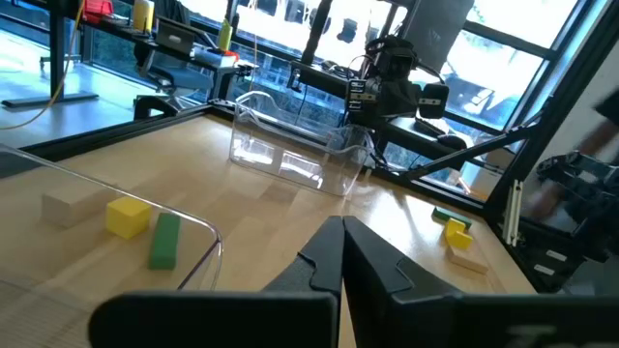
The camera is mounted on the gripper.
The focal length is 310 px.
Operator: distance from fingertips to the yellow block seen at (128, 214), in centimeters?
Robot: The gap is 30 centimeters.
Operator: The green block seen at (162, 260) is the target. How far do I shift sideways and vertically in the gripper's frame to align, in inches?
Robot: To line the gripper up with the green block seen at (162, 260) in its own frame, it should move 6 inches to the left and 5 inches down.
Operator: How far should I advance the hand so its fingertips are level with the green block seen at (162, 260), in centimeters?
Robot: Roughly 16 centimeters ahead of the tips.
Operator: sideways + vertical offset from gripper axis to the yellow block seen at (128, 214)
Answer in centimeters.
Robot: Move the gripper 20 centimeters to the left and 9 centimeters down.
